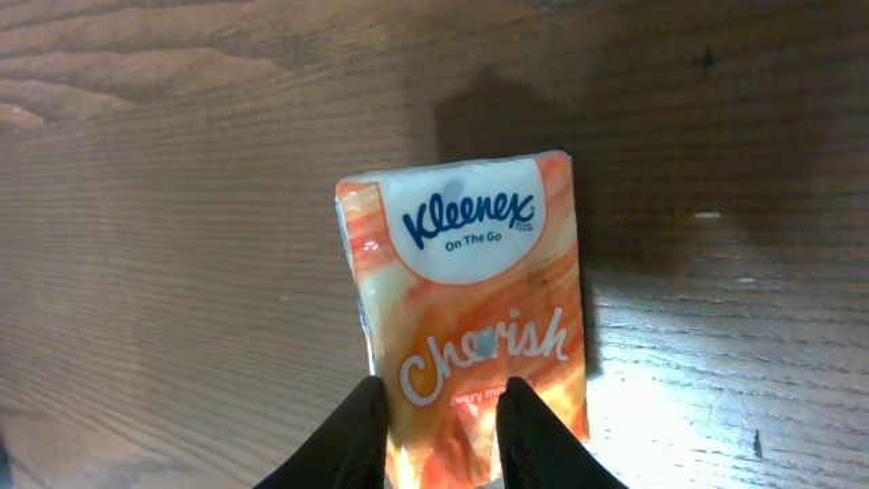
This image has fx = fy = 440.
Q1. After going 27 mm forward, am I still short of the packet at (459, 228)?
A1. Nope.

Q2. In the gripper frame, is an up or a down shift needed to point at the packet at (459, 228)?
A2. Up.

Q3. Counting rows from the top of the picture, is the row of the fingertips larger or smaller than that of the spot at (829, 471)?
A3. Smaller.

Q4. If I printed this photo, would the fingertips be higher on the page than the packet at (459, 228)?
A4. Nope.

